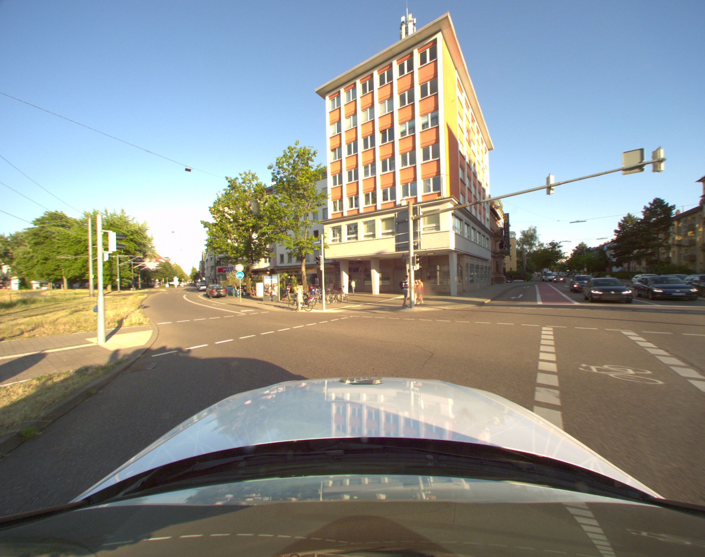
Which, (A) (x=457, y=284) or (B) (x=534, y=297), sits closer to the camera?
(B) (x=534, y=297)

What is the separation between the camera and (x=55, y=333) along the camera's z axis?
350 inches

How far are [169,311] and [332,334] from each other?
46.0 ft

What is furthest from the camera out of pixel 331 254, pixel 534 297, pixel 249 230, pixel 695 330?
pixel 249 230

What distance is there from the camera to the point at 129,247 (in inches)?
2086

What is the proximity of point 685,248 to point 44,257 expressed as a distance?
12401 cm

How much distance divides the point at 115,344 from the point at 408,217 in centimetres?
1379

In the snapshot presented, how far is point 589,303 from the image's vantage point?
15.0 metres

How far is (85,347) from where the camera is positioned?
6.77m

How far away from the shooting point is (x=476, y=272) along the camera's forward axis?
104 ft

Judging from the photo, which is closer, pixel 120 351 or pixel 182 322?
pixel 120 351

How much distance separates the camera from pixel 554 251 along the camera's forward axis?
64.0 metres

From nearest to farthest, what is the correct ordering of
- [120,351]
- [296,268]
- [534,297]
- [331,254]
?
1. [120,351]
2. [534,297]
3. [331,254]
4. [296,268]

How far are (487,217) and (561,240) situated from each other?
4064cm

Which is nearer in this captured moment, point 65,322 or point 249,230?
point 65,322

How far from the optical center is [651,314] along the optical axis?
10100 mm

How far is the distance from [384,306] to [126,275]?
58.2 m

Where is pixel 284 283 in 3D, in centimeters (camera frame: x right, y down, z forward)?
(-1040, 87, 3755)

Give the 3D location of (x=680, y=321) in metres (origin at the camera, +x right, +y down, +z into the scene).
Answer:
(10.47, 1.41, 8.55)

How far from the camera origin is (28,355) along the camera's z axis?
5985 mm

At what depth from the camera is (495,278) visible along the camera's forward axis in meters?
46.9

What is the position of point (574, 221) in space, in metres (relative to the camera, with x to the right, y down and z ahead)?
(27.43, -6.91, 33.37)

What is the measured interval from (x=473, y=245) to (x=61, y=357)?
3126 centimetres
